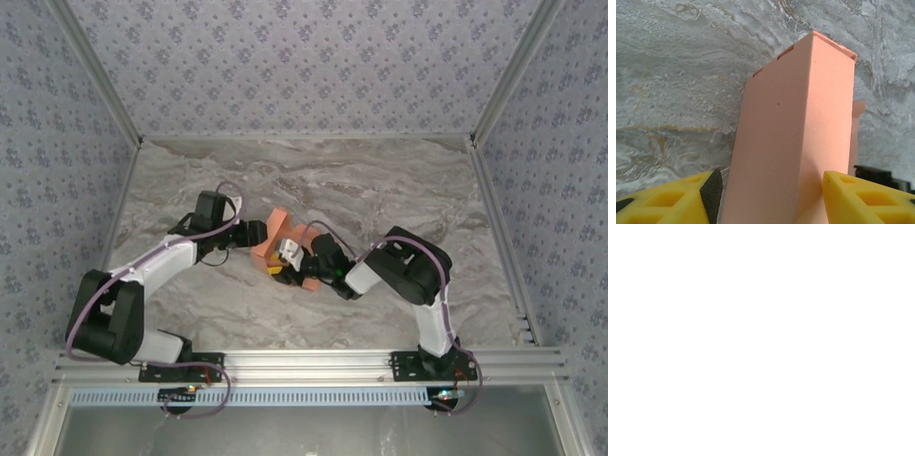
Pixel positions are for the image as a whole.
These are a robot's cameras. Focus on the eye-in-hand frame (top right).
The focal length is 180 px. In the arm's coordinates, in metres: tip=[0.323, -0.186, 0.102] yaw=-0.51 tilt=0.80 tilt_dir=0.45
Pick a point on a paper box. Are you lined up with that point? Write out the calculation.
Paper box: pixel (803, 131)
Going straight down, the gripper lands at: (721, 165)
Error right in the image ≈ 0.011 m
Error up in the image ≈ 0.025 m
Image right, in the arm's axes = (cos(yaw), sin(yaw)) = (cos(-0.51), sin(-0.51)) = (0.873, -0.488)
Image up, in the arm's axes = (-sin(yaw), cos(yaw)) = (0.488, 0.873)
Move = error right × image right + error up × image up = 0.011 × (0.873, -0.488) + 0.025 × (0.488, 0.873) = (0.022, 0.016) m
New position = tip + move = (0.323, -0.186) + (0.022, 0.016) = (0.345, -0.170) m
Length of the move = √(0.022² + 0.016²) = 0.027 m
Lined up (within 0.02 m)? 0.027 ≥ 0.02, so no
